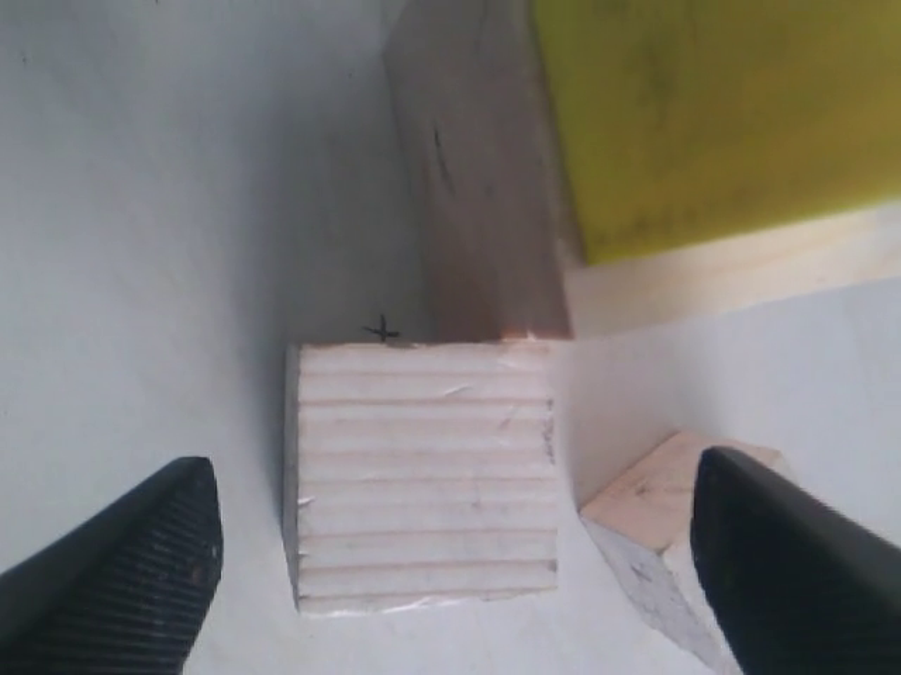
> Would lining up on the small pale wooden cube at pixel (637, 521) mean heading right? Yes or no?
yes
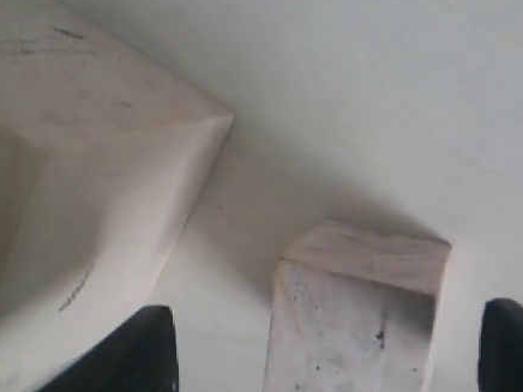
> Would lining up on the large pale wooden cube at pixel (78, 148) mean heading right? Yes or no?
no
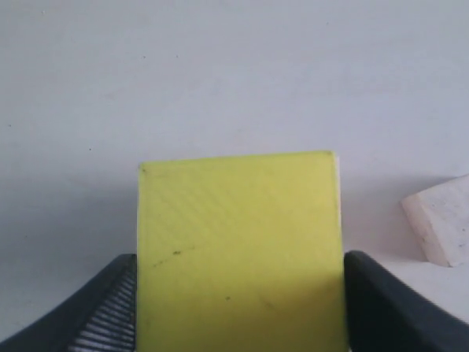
> Would lining up on the small pale wooden cube at pixel (448, 214) mean heading right? Yes or no?
yes
